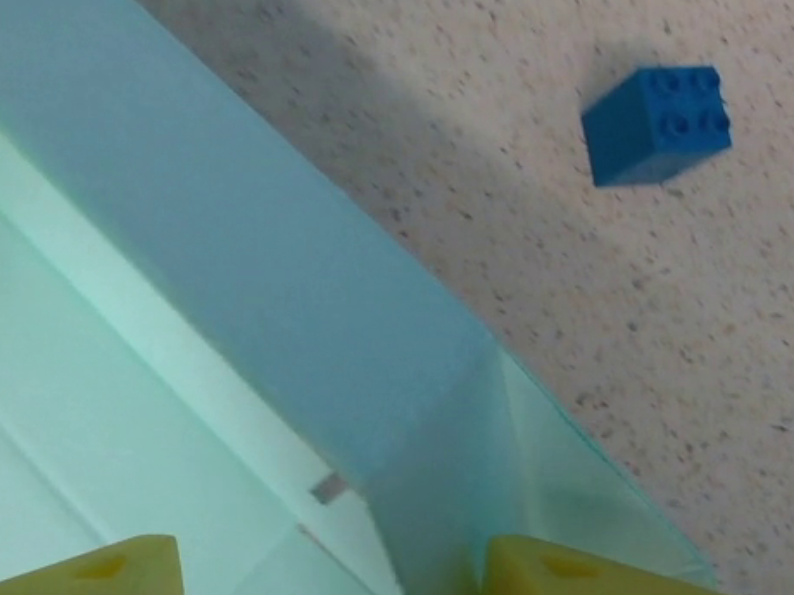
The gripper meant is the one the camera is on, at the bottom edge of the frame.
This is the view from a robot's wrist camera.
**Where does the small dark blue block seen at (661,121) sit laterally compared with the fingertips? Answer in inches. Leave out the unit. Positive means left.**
-4.6

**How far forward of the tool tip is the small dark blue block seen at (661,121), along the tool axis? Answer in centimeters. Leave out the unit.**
17.1

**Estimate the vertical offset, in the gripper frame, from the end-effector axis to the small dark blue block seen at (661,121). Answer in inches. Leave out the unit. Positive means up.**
1.2

